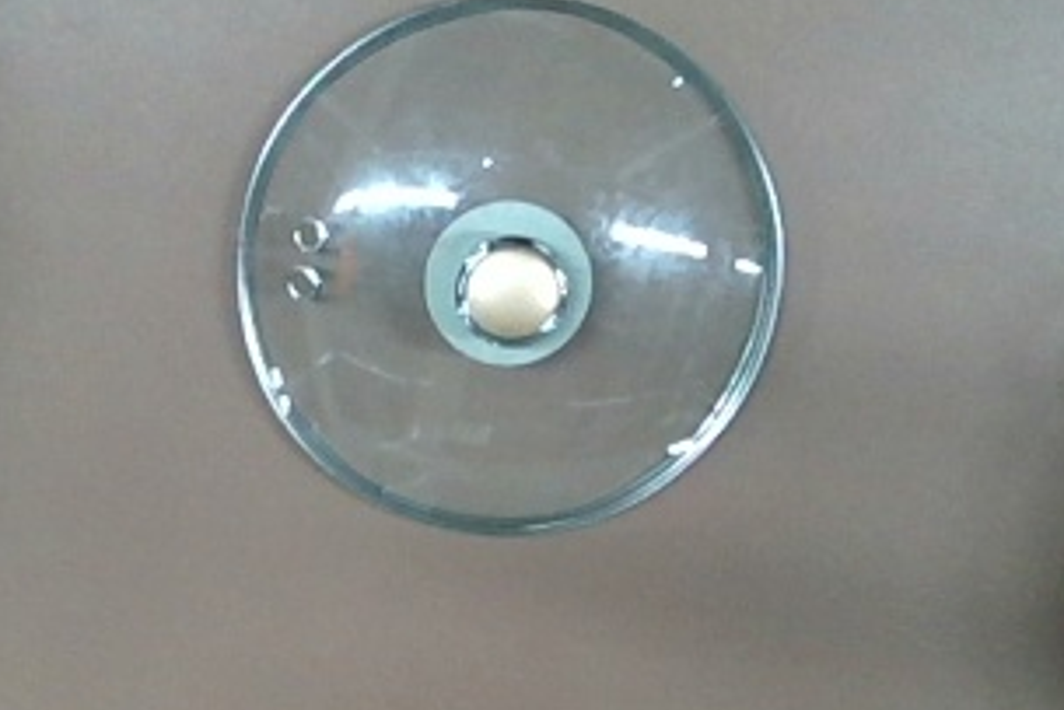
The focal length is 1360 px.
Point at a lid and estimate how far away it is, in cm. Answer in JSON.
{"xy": [505, 260], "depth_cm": 55.1}
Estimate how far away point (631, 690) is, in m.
0.651
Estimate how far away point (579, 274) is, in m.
0.571
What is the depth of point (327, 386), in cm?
62.1
